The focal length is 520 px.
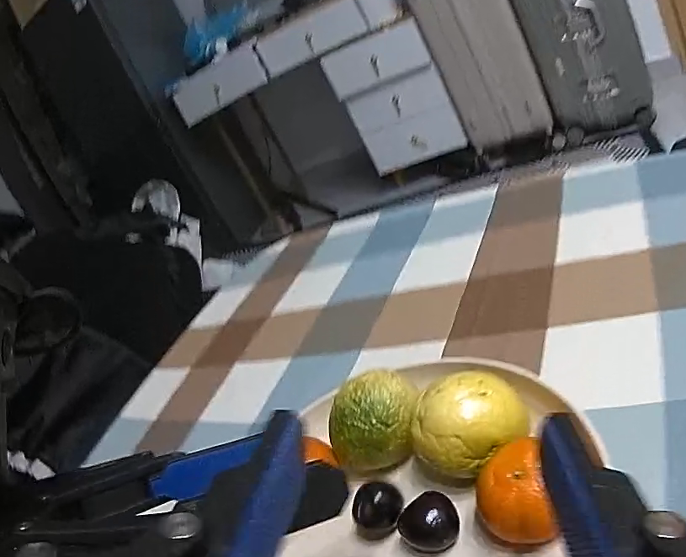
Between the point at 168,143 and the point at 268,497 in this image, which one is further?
the point at 168,143

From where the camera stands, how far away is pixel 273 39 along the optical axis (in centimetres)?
162.1

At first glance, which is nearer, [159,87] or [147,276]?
[147,276]

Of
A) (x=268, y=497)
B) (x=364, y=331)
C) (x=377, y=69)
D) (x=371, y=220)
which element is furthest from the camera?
(x=377, y=69)

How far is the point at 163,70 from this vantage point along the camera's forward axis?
1.941m

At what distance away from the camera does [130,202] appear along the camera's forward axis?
219.0 cm

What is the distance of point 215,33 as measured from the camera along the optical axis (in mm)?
1873

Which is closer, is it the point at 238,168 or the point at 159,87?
the point at 159,87

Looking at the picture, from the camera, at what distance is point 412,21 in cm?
146.4

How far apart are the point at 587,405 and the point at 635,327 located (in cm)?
5.8

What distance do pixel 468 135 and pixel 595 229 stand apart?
1.390 meters

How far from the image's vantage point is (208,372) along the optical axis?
443 mm

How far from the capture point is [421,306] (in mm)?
366

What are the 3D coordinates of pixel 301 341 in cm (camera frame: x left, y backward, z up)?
(3.3, -40.8, -4.9)

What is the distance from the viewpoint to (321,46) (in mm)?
1601

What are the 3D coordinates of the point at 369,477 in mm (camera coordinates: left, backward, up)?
(-11, -251, -101)

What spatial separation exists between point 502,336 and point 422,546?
0.473 feet

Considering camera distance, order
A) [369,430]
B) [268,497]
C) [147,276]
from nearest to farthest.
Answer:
1. [268,497]
2. [369,430]
3. [147,276]

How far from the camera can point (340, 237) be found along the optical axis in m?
0.547

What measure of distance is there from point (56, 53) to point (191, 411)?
6.967 ft

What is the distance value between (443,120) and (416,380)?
150.9 cm

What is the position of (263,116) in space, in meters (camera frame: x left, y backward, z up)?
(0.370, -2.217, 0.718)

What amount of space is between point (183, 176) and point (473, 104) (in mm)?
1161
